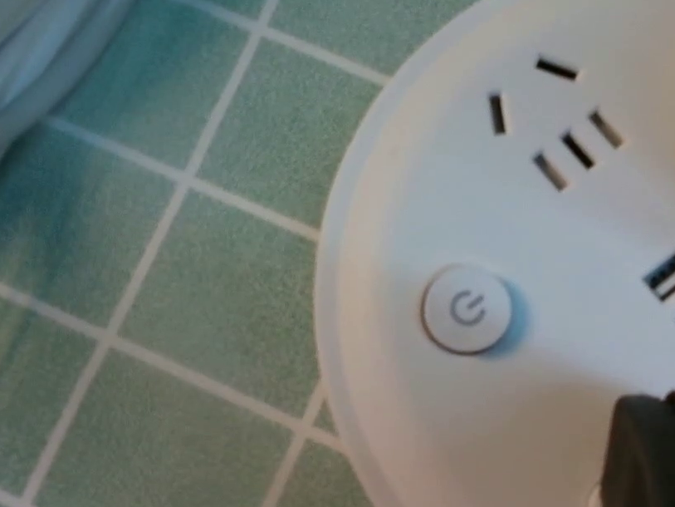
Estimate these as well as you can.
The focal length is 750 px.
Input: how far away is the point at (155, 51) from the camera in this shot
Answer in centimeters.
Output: Around 17.7 cm
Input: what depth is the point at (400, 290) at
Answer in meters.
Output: Around 0.132 m
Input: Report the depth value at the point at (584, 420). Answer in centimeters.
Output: Around 12.6 cm
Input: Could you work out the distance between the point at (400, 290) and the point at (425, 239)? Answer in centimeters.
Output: Around 1.0 cm
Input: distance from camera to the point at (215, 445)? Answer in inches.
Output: Around 6.3 in
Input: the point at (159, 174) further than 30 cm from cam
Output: No
